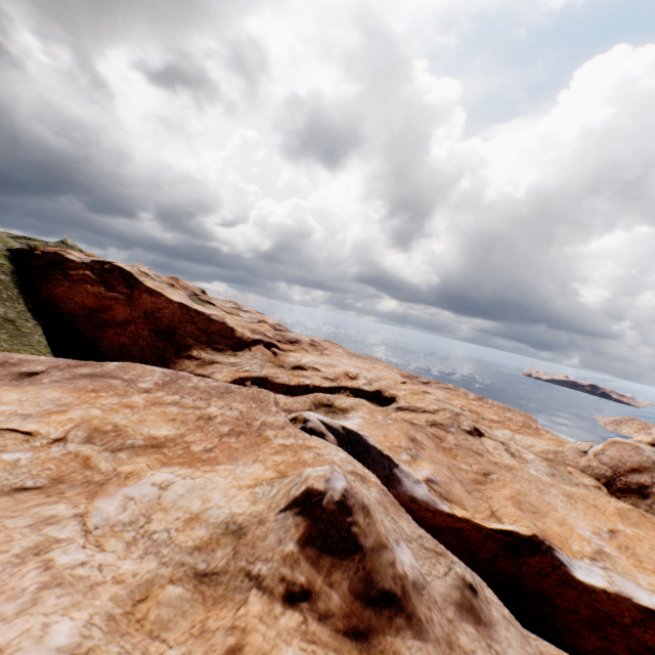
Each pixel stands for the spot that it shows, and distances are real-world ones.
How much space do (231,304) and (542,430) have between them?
173 feet

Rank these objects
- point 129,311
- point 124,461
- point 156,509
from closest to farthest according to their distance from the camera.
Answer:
point 156,509 < point 124,461 < point 129,311

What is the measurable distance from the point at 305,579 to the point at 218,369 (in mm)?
26053

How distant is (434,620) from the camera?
33.3 ft

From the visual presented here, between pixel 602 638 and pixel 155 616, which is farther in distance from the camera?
pixel 602 638

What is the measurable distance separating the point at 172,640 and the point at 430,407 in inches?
1087

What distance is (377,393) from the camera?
112 feet

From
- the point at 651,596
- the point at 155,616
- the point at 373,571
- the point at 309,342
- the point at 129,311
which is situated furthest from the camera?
the point at 309,342

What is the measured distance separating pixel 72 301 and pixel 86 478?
85.3 ft

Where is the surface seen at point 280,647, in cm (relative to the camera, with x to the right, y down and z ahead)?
(-118, 808, 827)

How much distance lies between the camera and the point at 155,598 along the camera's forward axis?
30.0 ft

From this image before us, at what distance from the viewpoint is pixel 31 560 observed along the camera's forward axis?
9031mm

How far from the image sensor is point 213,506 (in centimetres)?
1229

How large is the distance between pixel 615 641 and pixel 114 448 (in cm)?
2552

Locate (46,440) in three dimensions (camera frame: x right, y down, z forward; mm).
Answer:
(-12432, 5004, 14492)

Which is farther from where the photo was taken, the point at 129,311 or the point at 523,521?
the point at 129,311

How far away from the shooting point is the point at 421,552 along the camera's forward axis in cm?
1305

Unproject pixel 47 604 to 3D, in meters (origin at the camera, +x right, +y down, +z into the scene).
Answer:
(-6.81, 6.74, 7.97)

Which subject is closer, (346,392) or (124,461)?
(124,461)

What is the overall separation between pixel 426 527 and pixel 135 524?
14.4m

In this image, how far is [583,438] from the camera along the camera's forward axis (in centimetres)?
7312

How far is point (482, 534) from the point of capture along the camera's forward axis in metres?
17.3

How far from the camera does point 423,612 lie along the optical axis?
10133mm
